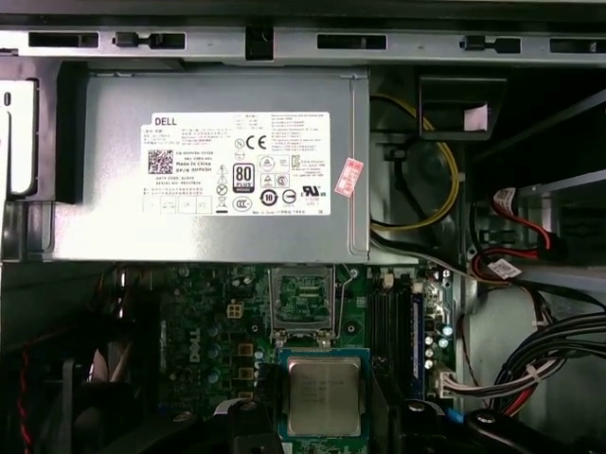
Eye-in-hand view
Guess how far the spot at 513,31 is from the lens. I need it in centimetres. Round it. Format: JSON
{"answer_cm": 15}
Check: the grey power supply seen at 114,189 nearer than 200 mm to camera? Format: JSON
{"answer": true}
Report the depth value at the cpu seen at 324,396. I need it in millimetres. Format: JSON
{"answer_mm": 152}
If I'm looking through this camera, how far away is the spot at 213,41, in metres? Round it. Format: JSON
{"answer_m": 0.14}
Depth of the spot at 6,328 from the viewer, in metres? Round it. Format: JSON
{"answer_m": 0.14}
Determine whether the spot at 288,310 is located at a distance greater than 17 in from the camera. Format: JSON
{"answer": false}
